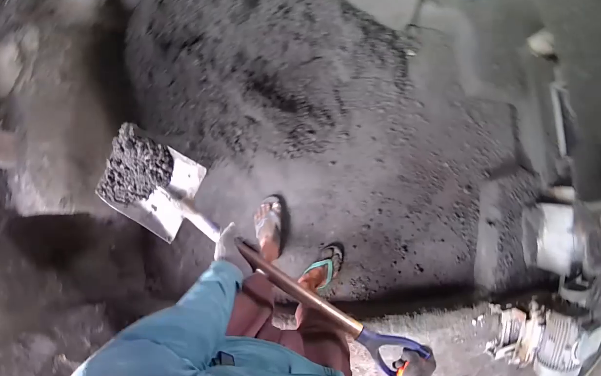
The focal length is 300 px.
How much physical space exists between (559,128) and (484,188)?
46.5cm

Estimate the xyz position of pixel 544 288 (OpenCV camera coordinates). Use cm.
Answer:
(115.3, 44.7, 101.1)

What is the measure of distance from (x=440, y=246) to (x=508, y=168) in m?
0.476

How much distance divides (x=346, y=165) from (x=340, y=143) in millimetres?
97

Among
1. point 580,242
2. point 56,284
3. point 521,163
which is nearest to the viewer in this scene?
point 580,242

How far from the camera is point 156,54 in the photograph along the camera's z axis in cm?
93.6

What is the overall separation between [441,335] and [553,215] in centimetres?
67.6

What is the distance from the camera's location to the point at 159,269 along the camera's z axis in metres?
1.197

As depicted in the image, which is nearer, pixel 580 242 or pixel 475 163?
pixel 580 242

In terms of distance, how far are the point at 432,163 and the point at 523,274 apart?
67.1 centimetres

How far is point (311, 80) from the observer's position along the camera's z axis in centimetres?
116.0

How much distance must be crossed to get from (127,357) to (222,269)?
40.8 centimetres

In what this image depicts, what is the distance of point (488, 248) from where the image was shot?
1.077 m

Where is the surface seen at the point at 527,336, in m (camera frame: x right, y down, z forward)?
(0.898, 0.568, 0.822)

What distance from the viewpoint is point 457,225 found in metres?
1.171

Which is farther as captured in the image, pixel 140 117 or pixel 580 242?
pixel 140 117

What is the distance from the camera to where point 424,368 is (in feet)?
1.727

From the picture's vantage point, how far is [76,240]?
43.20 inches

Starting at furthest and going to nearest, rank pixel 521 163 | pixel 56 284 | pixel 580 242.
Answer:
1. pixel 521 163
2. pixel 56 284
3. pixel 580 242

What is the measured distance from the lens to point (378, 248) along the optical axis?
3.966 feet

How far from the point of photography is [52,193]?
2.338 feet

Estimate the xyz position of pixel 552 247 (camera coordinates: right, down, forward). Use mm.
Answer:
(1055, 223, 906)

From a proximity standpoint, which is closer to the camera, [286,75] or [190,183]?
[190,183]
